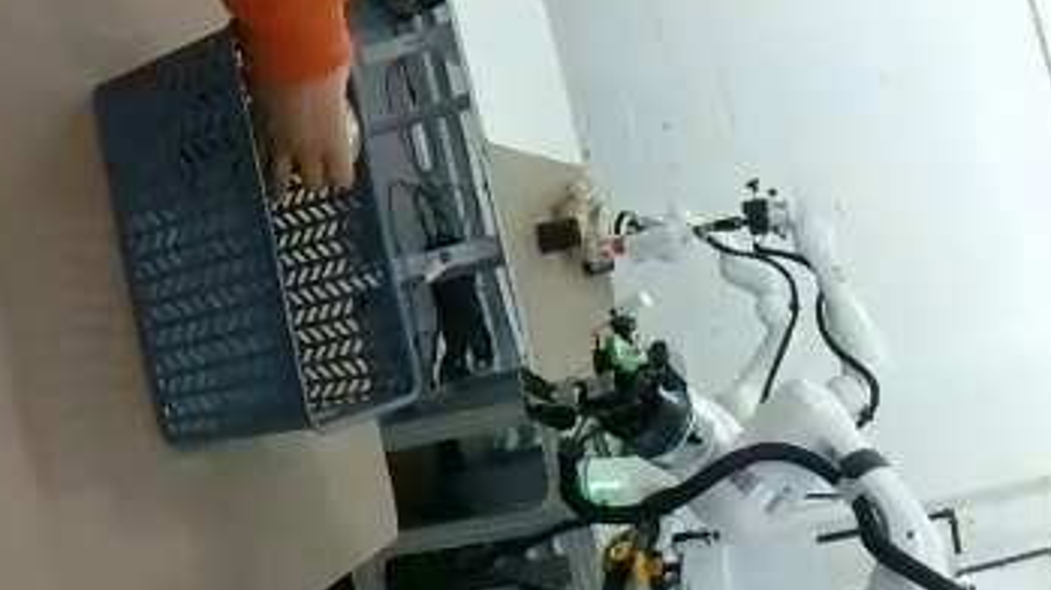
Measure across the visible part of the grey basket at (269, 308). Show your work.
Real span ≈ 27.7 cm
Opposite edges: (205, 39), (297, 428)
Span in pixels = √((297 - 205)² + (428 - 39)²) = 400 px
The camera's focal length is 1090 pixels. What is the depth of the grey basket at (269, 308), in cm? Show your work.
Depth = focal length · real span / span in pixels = 1090 · 27.7 / 400 = 75.5 cm
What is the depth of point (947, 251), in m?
3.894
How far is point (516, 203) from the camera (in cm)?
257.9
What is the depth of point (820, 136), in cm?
402.2
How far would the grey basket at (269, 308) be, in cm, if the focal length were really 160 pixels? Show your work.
Depth = focal length · real span / span in pixels = 160 · 27.7 / 400 = 11.1 cm
